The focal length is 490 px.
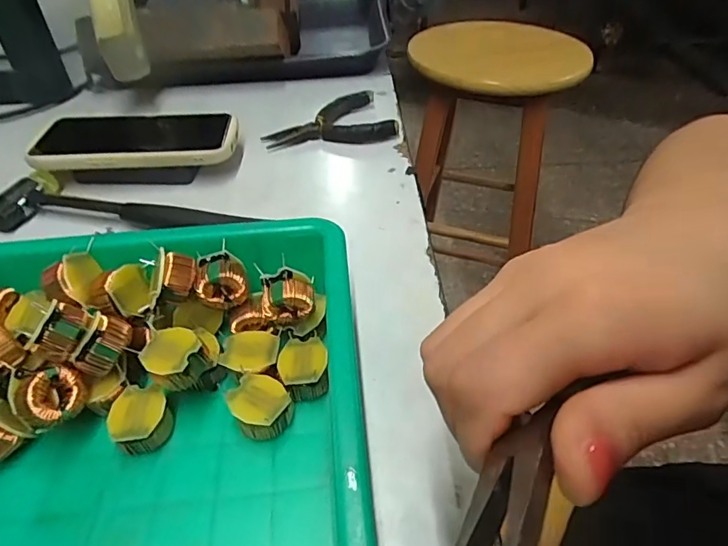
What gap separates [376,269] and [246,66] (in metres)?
0.360

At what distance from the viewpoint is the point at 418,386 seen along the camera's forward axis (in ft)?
0.875

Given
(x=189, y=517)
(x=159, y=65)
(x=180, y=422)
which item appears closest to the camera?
(x=189, y=517)

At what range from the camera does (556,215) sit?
1594 millimetres

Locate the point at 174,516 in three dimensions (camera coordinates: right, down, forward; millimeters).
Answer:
(-85, 109, 219)

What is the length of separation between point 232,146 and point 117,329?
0.225 m

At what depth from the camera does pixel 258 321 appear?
272 mm

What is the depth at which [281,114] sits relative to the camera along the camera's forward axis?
59.4cm

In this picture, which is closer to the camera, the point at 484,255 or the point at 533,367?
the point at 533,367

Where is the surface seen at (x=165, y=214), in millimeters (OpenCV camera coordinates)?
(-150, -44, 370)

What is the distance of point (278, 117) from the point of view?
59.7cm

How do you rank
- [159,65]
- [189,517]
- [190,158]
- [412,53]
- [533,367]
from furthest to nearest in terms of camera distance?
1. [412,53]
2. [159,65]
3. [190,158]
4. [189,517]
5. [533,367]

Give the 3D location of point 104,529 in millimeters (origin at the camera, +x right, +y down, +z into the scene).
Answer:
(-114, 112, 214)

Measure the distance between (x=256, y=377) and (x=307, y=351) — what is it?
2.9 cm

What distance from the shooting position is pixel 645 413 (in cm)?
12.2

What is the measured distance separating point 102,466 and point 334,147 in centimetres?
33.2

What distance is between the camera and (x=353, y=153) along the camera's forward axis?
18.41 inches

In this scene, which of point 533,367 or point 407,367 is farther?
point 407,367

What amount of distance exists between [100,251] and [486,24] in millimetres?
803

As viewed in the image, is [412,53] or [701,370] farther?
[412,53]

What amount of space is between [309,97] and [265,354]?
1.381 ft

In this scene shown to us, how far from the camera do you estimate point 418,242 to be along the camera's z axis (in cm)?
35.6

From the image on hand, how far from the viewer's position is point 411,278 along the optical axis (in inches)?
13.00
